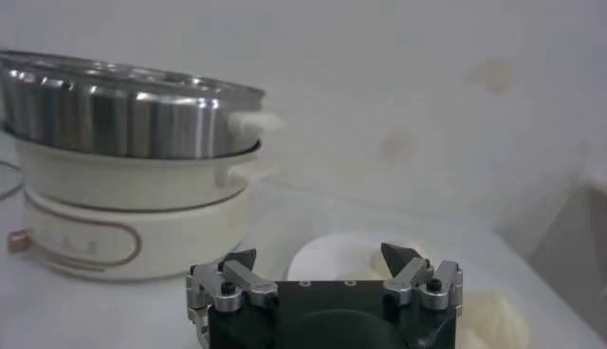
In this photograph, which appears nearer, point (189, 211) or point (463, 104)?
point (189, 211)

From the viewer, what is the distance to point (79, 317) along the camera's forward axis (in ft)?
0.976

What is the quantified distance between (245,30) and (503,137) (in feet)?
1.939

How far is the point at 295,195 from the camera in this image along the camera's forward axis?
28.26 inches

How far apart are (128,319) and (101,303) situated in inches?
1.47

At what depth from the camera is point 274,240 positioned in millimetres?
520

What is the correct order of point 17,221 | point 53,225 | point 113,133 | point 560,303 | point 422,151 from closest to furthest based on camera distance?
point 113,133
point 53,225
point 17,221
point 560,303
point 422,151

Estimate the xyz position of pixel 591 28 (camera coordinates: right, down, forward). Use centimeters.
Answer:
(53.7, -28.4, 58.4)

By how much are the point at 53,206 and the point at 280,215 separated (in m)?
0.371

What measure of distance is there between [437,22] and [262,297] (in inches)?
25.90

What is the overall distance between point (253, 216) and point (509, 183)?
21.39 inches

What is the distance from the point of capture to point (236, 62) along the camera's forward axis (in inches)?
27.19

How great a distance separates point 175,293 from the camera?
1.165 feet

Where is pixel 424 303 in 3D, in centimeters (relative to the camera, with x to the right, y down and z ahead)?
(5.6, 5.8, 14.8)

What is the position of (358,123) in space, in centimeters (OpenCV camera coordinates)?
(11.3, -12.2, 67.5)

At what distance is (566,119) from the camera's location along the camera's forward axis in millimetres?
622

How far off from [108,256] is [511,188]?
0.735 m

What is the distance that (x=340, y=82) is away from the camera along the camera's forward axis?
0.665 meters

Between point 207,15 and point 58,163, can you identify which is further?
point 207,15

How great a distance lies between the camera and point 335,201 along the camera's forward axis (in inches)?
28.23

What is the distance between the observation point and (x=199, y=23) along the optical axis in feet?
2.238

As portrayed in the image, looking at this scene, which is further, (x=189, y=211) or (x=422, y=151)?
(x=422, y=151)

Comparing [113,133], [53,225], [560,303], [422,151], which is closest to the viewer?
[113,133]
